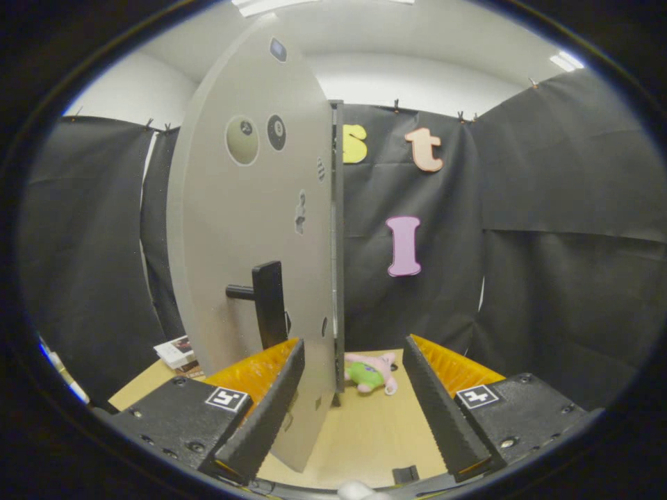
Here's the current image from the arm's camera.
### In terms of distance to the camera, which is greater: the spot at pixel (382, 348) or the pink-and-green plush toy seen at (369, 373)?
The spot at pixel (382, 348) is deeper.

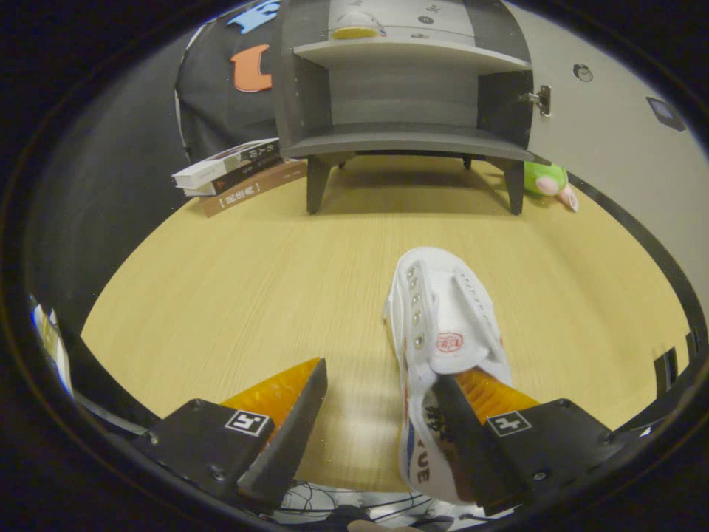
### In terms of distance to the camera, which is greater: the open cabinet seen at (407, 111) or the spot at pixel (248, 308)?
The open cabinet seen at (407, 111) is deeper.

